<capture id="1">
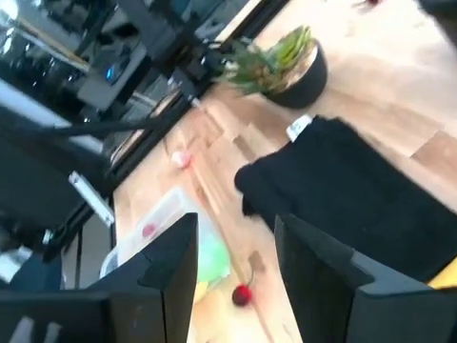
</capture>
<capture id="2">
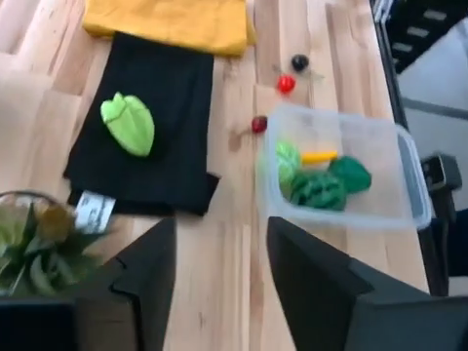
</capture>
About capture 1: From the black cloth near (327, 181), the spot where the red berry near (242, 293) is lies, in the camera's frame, 9.4 centimetres left, 12.5 centimetres down and 0.1 centimetres forward.
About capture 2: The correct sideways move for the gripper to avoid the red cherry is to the left.
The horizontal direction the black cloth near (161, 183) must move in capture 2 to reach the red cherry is right.
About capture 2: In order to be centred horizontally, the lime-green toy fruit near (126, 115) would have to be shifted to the right.
